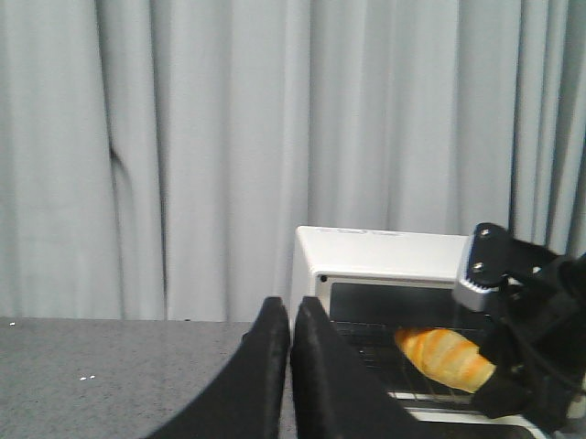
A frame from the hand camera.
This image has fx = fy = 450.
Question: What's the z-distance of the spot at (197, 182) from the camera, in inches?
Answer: The camera is 29.2 in from the spot at (197, 182).

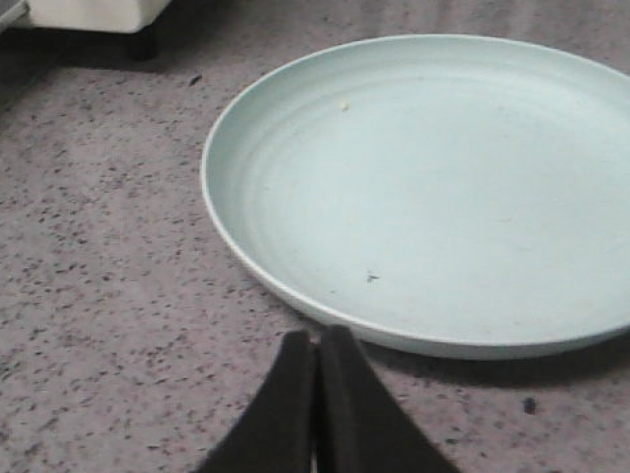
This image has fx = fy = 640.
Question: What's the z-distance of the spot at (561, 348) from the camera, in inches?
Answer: The camera is 7.4 in from the spot at (561, 348).

